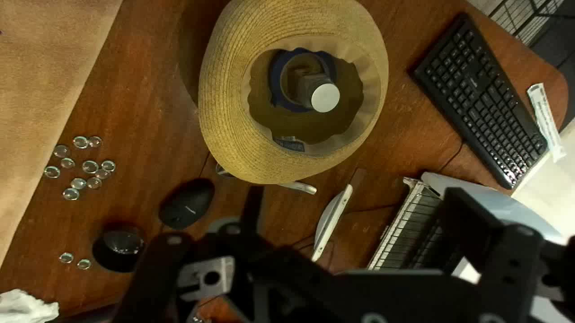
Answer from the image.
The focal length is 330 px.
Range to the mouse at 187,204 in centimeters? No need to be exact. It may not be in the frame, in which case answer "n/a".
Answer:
55 cm.
